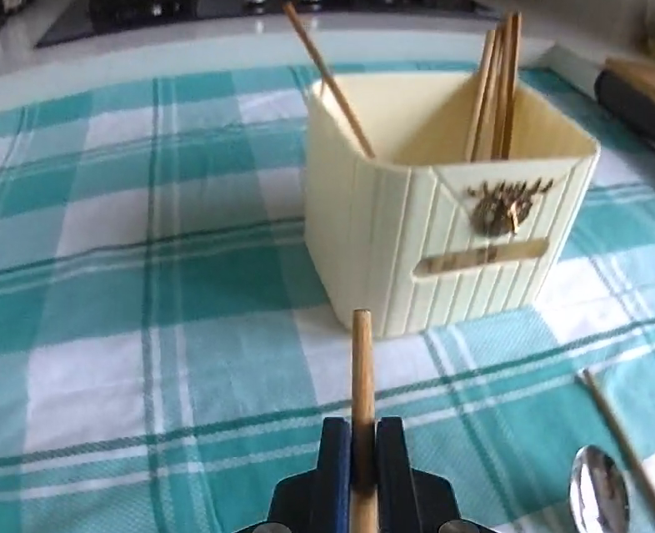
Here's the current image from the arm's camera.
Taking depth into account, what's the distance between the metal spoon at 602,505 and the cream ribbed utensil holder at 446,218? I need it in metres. The distance is about 0.177 m.
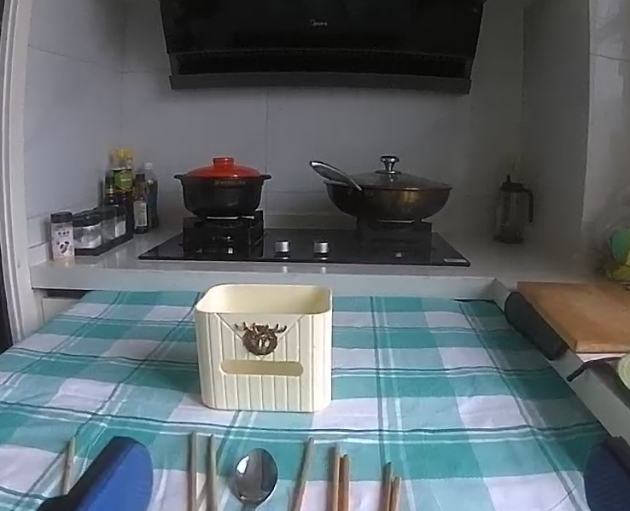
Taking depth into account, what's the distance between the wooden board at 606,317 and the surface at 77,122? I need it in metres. The distance is about 1.318 m.
